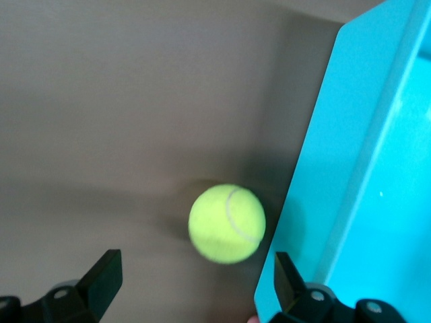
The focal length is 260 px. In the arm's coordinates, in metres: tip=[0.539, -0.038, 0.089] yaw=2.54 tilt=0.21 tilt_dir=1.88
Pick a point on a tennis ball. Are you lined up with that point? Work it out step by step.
Tennis ball: at (227, 222)
Spot straight below the gripper: (191, 213)
Offset right in the picture: about 0.029 m
Offset up in the picture: about -0.003 m
Picture right, in the arm's axes = (cos(yaw), sin(yaw)) = (cos(2.54), sin(2.54)) = (-0.824, 0.566)
Picture up, in the arm's axes = (-sin(yaw), cos(yaw)) = (-0.566, -0.824)
Move = offset right * picture right + offset up * picture up = 0.029 * (-0.824, 0.566) + (-0.003) * (-0.566, -0.824) = (-0.022, 0.019) m
New position = tip + move = (0.539, -0.038) + (-0.022, 0.019) = (0.517, -0.019) m
Length of the move = sqrt((-0.022)^2 + 0.019^2) = 0.029 m
Lined up (within 0.02 m)? 0.029 >= 0.02, so no
